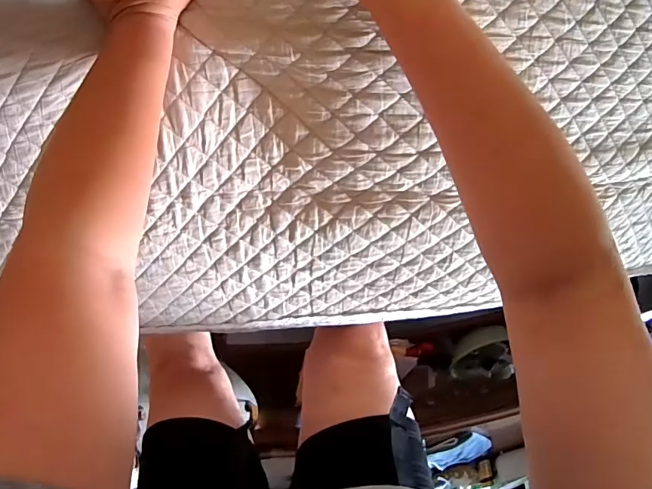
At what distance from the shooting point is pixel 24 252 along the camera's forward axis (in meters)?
0.200

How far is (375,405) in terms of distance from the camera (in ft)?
2.028

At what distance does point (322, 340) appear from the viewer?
2.344 ft

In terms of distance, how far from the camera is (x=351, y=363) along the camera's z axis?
642 mm

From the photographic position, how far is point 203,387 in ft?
2.237

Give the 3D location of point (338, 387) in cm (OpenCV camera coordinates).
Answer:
(2.2, 19.4, 61.5)

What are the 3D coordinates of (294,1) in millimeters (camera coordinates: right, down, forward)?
(-18, -193, 334)

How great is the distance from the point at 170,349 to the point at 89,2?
1.861ft

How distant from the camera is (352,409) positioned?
613 mm

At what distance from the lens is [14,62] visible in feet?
1.017

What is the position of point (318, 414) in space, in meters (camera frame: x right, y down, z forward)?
(-0.002, 0.237, 0.619)

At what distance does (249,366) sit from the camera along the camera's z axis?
1358mm

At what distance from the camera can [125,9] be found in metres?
0.324
